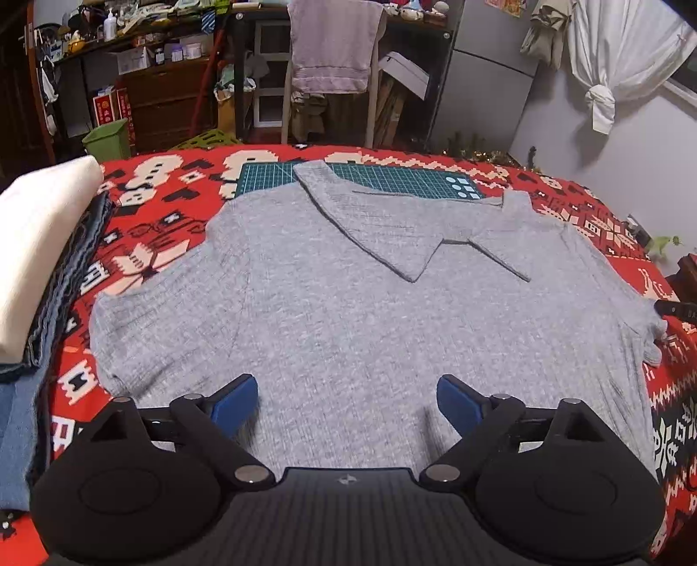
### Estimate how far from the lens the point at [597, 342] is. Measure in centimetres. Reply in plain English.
The distance from the camera to the point at [597, 342] is 23.7 centimetres.

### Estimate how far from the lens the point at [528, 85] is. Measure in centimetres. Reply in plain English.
The distance from the camera to the point at [528, 85] is 123.2 centimetres.

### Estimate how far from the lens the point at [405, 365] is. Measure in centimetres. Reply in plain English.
The distance from the camera to the point at [405, 365] is 20.5 centimetres.

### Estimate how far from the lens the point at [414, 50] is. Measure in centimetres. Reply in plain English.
The distance from the camera to the point at [414, 50] is 122.3 centimetres.

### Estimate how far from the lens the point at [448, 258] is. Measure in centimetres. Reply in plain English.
The distance from the camera to the point at [448, 258] is 28.1 centimetres.

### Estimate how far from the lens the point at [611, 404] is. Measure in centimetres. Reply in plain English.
The distance from the camera to the point at [611, 404] is 19.4 centimetres.

